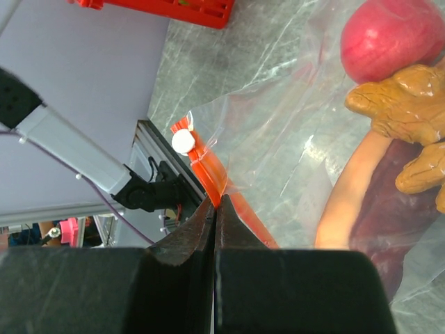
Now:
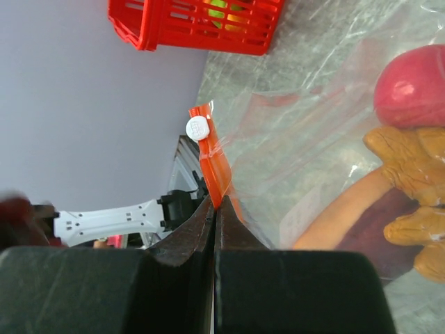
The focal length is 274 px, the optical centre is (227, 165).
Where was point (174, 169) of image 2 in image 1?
[132, 156]
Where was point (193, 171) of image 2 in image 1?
[150, 157]
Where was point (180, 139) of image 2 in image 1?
[138, 124]
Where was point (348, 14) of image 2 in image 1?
out of view
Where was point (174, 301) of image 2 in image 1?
on the gripper
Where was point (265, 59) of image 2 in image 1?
[224, 34]
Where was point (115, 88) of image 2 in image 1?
[63, 63]
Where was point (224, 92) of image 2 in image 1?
[183, 71]
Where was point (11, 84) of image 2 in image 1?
out of view
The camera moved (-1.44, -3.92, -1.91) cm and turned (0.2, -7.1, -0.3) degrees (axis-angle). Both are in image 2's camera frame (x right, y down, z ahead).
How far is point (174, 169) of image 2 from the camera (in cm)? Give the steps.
Match in image 1: (132, 156)
Lens distortion: small
With the camera's turn undone = (132, 156) rotated by (-0.2, 7.1, 0.3) degrees = (169, 157)
Disparity in y = 157 - 169 = -12 px
Pixels from centre = 157 - 165 = -8 px
Depth = (focal length * move down - pixels from centre * move ahead) / disparity = (274 * (-3.92) - (-8) * (-1.91)) / (-12) = (-1074.08 - 15.28) / (-12) = -1089.36 / (-12) = 90.8 cm
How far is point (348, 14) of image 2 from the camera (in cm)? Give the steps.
Match in image 1: out of view, so can't triangulate
Depth: about 37.3 cm
